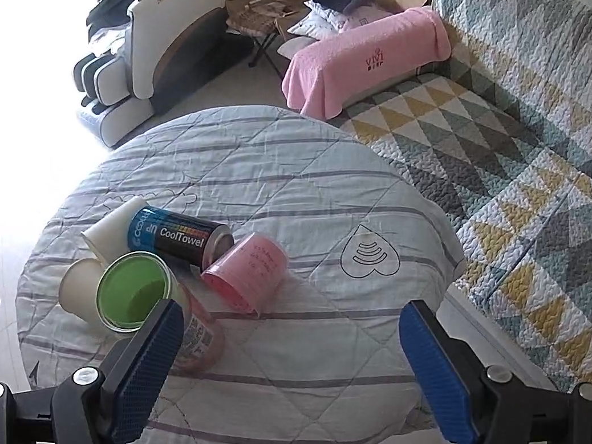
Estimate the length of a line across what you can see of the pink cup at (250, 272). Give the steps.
Physical span ≈ 6.2 cm
Edge pixels: (227, 251), (274, 294)
Span in the image = sqrt((274 - 227)^2 + (294 - 251)^2) = 64 px
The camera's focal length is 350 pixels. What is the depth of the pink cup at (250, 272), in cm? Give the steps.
Distance from the camera = focal length * physical span / span in the image = 350 * 6.2 / 64 = 33.9 cm
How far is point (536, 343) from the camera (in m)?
0.623
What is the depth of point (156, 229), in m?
0.360
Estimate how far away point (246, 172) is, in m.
0.473
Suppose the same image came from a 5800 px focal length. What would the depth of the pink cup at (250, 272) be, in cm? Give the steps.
Distance from the camera = focal length * physical span / span in the image = 5800 * 6.2 / 64 = 561.9 cm
